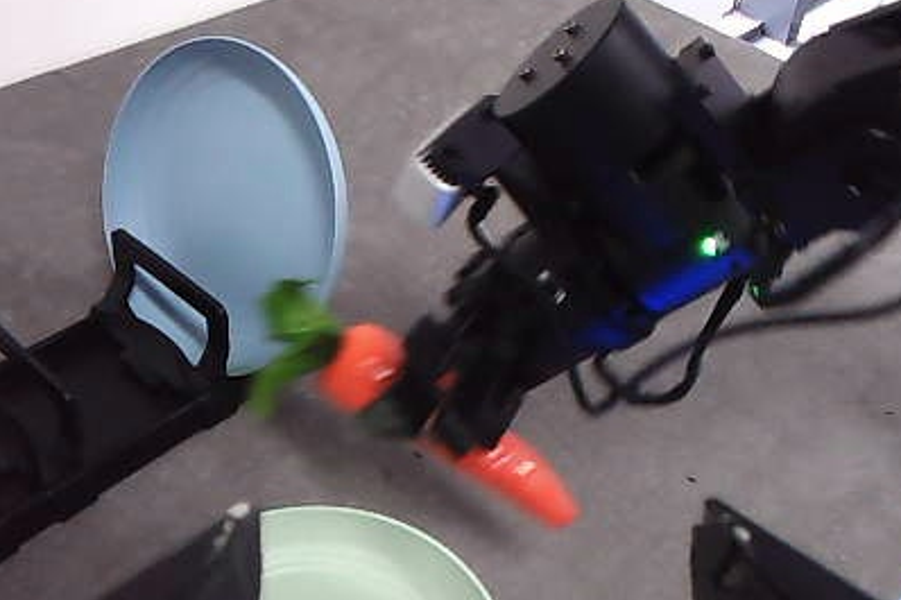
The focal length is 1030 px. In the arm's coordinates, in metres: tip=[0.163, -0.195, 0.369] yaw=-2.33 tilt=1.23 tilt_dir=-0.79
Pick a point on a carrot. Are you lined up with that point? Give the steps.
Carrot: pixel (512, 474)
Where the gripper would land if lowered vertically: below the picture
Gap right in the picture ≈ 0.040 m
Gap up in the picture ≈ 0.273 m
Picture right, in the arm's axes = (cos(yaw), sin(yaw)) = (cos(-2.33), sin(-2.33)) = (-0.688, -0.725)
Picture up, in the arm's axes = (-sin(yaw), cos(yaw)) = (0.725, -0.688)
Move = gap right × picture right + gap up × picture up = 0.040 × (-0.688, -0.725) + 0.273 × (0.725, -0.688) = (0.170, -0.217) m
Target = tip + move = (0.163, -0.195) + (0.170, -0.217) = (0.333, -0.412) m
Length of the move = √(0.170² + (-0.217)²) = 0.276 m
Lined up (within 0.02 m)? 0.276 ≥ 0.02, so no
